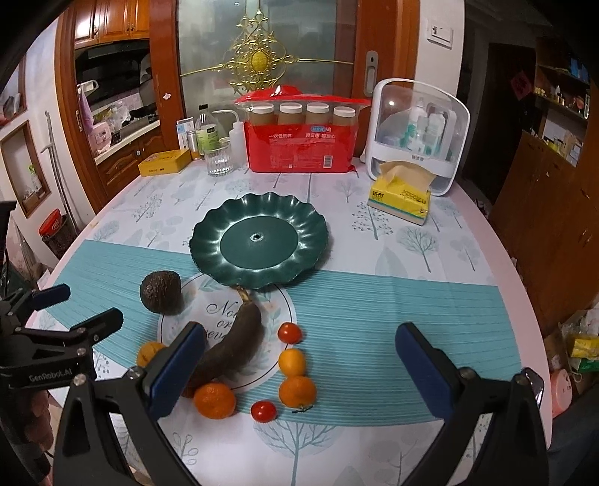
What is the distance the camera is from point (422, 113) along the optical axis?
46.1 cm

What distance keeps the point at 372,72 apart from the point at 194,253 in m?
0.705

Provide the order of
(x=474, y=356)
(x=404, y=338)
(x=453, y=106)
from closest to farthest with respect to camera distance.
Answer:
1. (x=404, y=338)
2. (x=474, y=356)
3. (x=453, y=106)

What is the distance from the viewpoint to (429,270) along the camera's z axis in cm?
36.1

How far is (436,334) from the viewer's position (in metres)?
0.278

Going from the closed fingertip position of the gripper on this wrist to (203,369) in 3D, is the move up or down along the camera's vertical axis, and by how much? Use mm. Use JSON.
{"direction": "down", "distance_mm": 81}

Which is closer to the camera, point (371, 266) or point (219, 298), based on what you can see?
point (219, 298)

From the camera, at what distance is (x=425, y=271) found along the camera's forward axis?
0.360 m

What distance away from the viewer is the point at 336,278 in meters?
0.349

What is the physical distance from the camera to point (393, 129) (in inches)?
20.00

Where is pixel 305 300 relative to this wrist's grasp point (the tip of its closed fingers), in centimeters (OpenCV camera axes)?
(0.6, 2.5, 19.2)

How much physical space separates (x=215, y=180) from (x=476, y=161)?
10.539ft

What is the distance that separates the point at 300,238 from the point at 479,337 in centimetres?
35.5

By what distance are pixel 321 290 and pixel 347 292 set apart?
0.040m

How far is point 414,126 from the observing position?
0.494m

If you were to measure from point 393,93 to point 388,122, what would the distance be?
0.271 feet

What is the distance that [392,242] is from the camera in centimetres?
41.0

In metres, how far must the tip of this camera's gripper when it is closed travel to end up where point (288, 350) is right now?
0.137

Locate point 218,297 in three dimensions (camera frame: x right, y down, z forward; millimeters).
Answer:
(-121, 59, 321)

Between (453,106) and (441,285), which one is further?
(453,106)

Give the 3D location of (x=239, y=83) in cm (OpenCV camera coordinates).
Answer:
(-20.4, -58.5, 58.5)

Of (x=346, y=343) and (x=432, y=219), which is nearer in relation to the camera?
(x=346, y=343)

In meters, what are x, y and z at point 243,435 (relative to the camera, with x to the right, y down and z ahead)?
(-0.063, 0.198, 0.191)

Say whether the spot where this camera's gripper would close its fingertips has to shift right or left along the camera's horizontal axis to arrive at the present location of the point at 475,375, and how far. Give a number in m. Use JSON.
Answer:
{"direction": "right", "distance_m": 0.068}

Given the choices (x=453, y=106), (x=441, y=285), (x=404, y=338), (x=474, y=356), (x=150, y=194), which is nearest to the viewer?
(x=404, y=338)

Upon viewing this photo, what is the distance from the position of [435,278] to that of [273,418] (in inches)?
13.10

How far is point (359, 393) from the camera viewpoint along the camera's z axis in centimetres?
23.0
